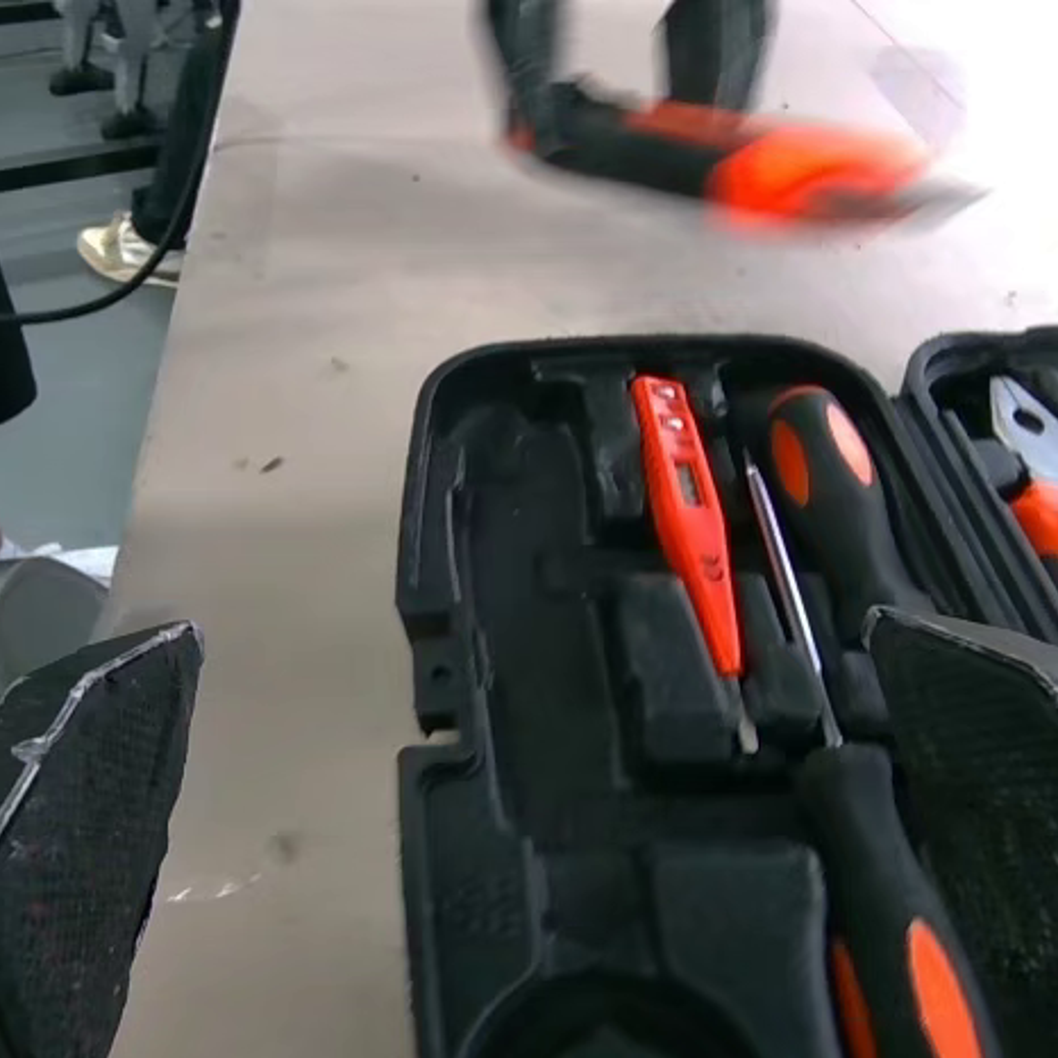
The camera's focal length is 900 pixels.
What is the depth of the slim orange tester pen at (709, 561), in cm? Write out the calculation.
Real span ≈ 1.5 cm
Edges: (675, 570), (730, 556)
Apparent span = √((730 - 675)² + (570 - 556)²) = 57 px
Distance = focal length × real span / apparent span = 900 × 1.5 / 57 = 23.7 cm
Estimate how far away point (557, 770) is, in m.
0.20
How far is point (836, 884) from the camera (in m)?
0.18
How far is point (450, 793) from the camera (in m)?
0.18
